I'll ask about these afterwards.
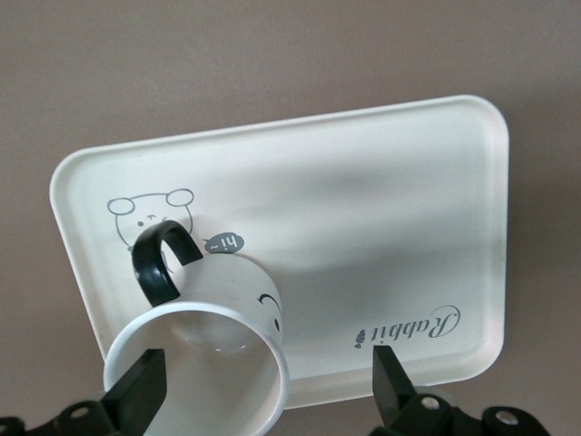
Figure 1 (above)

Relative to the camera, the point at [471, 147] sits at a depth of twenty-five centimetres.
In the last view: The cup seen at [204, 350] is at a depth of twenty-seven centimetres.
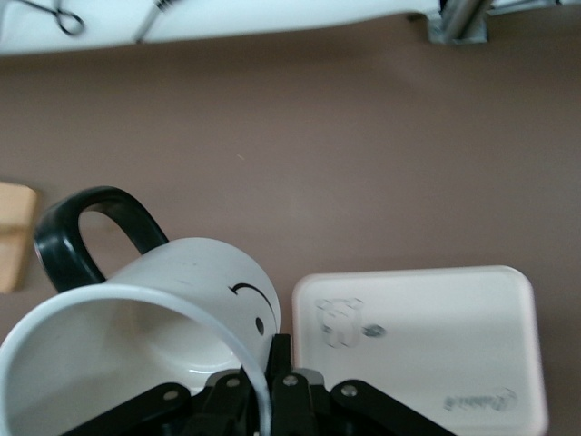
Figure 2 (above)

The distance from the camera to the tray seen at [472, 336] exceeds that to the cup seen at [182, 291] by thirty-four centimetres.
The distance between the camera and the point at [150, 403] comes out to ten centimetres.
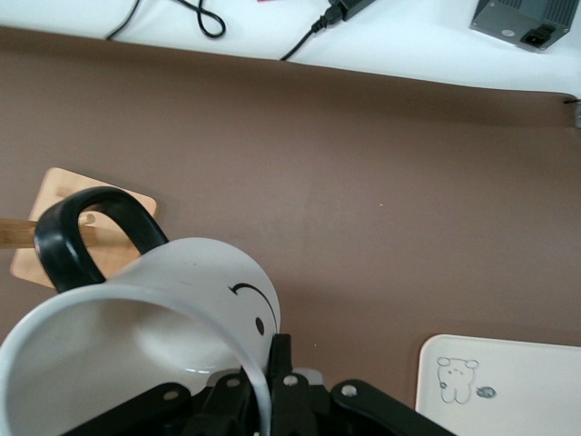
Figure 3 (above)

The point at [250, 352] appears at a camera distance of twelve centimetres.
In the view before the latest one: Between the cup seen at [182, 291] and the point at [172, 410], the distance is four centimetres.
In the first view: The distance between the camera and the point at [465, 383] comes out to thirty centimetres.
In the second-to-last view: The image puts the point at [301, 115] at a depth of fifty-one centimetres.
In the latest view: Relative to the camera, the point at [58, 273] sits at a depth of twelve centimetres.
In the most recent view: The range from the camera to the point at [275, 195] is fifty-one centimetres.
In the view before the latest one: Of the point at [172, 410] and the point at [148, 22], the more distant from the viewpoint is the point at [148, 22].
